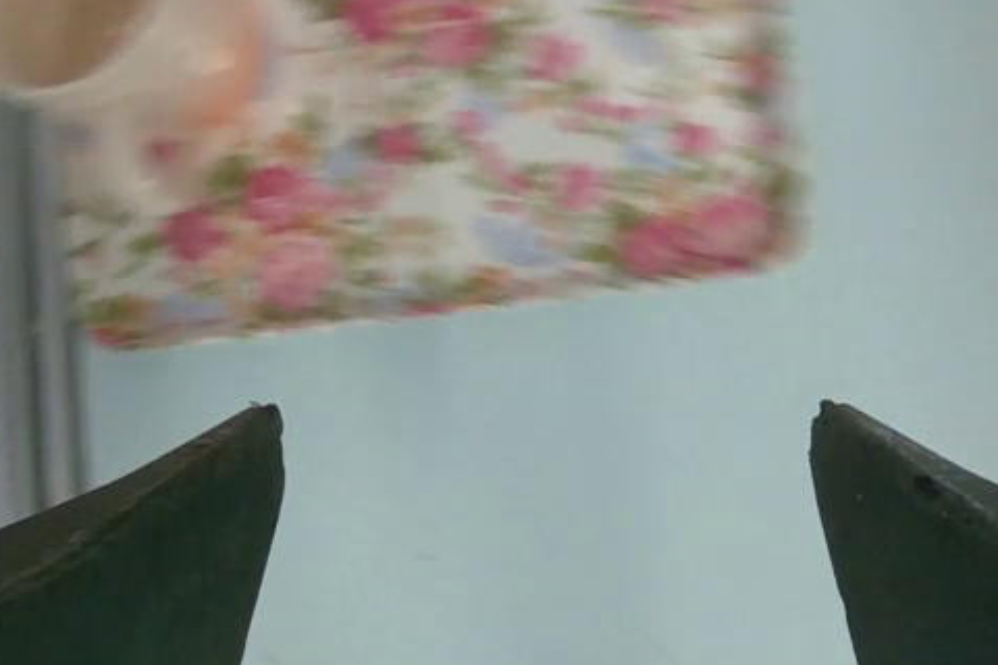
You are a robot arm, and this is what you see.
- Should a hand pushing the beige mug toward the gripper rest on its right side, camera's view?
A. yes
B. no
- B
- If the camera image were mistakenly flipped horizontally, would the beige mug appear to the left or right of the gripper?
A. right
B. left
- A
